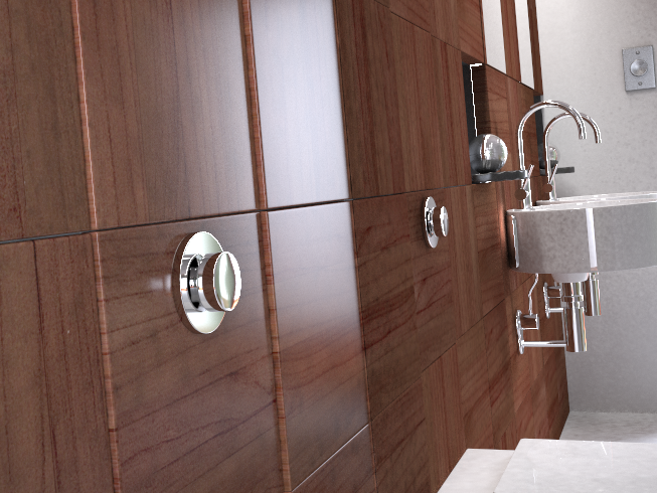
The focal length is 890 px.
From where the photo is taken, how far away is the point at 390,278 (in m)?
1.26

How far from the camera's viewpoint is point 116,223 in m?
0.73

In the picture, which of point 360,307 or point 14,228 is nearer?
point 14,228

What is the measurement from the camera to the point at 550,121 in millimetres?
1168

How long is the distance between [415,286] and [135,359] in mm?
580

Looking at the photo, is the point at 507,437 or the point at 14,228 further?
the point at 507,437

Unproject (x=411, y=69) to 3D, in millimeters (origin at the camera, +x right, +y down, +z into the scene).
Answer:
(113, -243, 1225)

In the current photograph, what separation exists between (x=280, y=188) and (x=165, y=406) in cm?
33

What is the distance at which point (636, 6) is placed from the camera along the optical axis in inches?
44.1

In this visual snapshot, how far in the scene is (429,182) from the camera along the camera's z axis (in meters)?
1.23

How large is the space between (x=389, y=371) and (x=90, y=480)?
2.12 feet

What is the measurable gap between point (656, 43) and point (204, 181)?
0.61m

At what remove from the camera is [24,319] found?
0.62 meters

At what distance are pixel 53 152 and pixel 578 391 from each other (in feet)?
2.59

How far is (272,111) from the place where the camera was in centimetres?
102

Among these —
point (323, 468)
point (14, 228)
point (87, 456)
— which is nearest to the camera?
point (14, 228)

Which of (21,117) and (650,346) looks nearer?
(21,117)

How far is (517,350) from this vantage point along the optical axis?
1.21 m

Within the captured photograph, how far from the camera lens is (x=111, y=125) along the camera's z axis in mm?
727

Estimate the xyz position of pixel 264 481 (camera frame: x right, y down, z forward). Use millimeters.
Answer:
(-70, 251, 966)

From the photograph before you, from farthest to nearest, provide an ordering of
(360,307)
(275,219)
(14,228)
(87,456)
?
(360,307) → (275,219) → (87,456) → (14,228)

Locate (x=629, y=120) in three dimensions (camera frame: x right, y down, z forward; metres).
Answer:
(0.38, -0.16, 1.14)

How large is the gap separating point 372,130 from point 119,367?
25.0 inches
